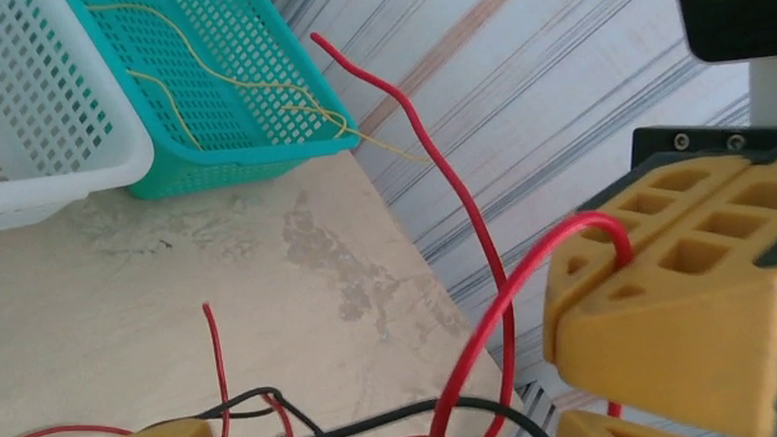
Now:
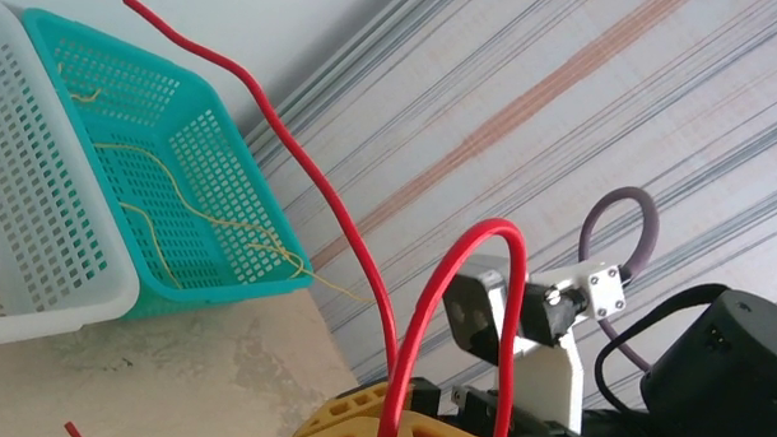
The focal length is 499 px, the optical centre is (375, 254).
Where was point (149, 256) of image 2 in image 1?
[173, 130]
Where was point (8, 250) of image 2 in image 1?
[7, 127]
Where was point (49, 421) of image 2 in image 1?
[88, 307]
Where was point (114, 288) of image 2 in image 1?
[124, 151]
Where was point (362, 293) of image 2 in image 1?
[420, 155]
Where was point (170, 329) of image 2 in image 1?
[208, 207]
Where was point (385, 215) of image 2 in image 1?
[435, 65]
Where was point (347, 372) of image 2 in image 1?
[409, 245]
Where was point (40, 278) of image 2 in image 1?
[46, 154]
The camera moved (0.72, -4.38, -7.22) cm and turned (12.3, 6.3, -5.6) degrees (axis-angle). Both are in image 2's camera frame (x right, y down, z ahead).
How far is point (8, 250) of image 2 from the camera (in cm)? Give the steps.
Match in image 1: (7, 127)
Lens distortion: small
With the camera's turn undone = (7, 127) rotated by (-12.3, -6.3, 5.6) degrees = (-58, 191)
Parallax in x = -58 - 8 = -66 px
Pixels from centre = -58 - 375 = -433 px
Depth = (focal length * move right - pixels from centre * move ahead) / parallax = (499 * 0.72 - (-433) * (-7.22)) / (-66) = (359.28 - 3126.26) / (-66) = -2766.98 / (-66) = 41.9 cm
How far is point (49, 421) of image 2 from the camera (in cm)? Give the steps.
Match in image 1: (88, 307)
Lens distortion: small
With the camera's turn undone = (88, 307) rotated by (-12.3, -6.3, 5.6) degrees = (-15, 393)
Parallax in x = -15 - 49 = -64 px
Pixels from centre = -15 - 375 = -390 px
Depth = (focal length * move right - pixels from centre * move ahead) / parallax = (499 * 0.72 - (-390) * (-7.22)) / (-64) = (359.28 - 2815.8) / (-64) = -2456.52 / (-64) = 38.4 cm
